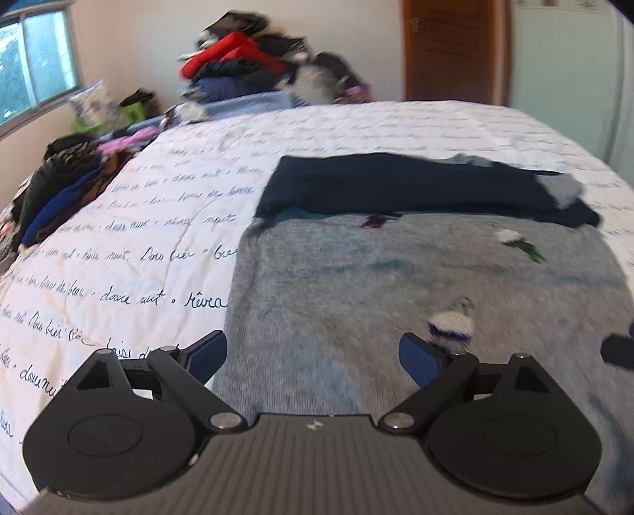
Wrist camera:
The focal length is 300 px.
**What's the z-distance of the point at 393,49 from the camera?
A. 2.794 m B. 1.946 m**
B.

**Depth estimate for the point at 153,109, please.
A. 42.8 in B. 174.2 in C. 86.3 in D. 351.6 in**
C.

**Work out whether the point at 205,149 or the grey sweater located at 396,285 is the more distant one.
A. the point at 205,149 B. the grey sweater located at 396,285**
A.

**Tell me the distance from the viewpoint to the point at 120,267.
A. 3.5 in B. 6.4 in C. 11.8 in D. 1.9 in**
C.

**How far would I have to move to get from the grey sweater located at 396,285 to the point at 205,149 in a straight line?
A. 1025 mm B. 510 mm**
B.

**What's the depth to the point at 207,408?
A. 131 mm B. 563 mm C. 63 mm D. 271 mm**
C.

